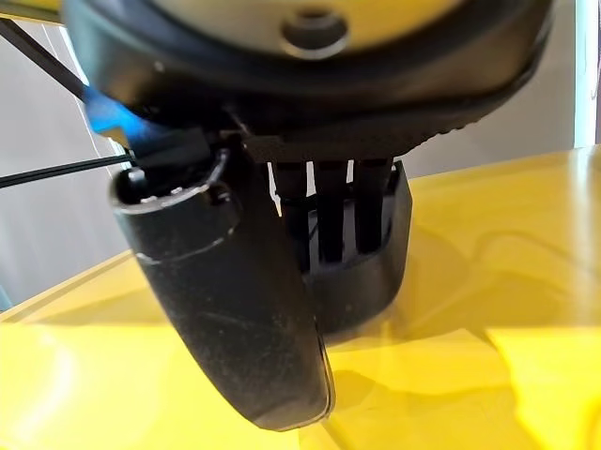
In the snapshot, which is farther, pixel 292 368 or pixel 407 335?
pixel 407 335

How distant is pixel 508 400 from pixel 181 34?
0.497ft

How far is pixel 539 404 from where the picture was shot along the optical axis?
0.347ft

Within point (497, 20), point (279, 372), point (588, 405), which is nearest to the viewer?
point (497, 20)

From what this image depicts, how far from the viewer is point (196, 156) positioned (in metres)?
0.052

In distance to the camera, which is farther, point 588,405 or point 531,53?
point 588,405

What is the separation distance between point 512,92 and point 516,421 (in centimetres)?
11.4

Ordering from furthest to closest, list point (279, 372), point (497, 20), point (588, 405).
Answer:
1. point (588, 405)
2. point (279, 372)
3. point (497, 20)

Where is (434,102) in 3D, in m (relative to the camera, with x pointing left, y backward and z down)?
(-0.024, -0.051, -0.024)

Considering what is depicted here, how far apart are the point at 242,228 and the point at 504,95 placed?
5.5cm

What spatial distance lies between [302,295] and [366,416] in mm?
80

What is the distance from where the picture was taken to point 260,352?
6.1 cm

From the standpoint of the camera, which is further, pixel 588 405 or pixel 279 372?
pixel 588 405

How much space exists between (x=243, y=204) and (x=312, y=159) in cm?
2.8

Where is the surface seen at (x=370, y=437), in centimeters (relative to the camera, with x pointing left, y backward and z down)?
(-2.7, -10.7, 7.7)

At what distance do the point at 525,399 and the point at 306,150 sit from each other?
12.6cm

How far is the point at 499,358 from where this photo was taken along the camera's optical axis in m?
0.123

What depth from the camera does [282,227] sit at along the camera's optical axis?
0.202ft

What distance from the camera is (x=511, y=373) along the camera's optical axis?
0.118 meters

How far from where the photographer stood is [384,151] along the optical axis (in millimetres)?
70

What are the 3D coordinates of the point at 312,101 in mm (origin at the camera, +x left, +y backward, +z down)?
(-2, -48, -23)

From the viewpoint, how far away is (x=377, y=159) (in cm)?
9.0

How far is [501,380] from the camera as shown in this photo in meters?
0.116
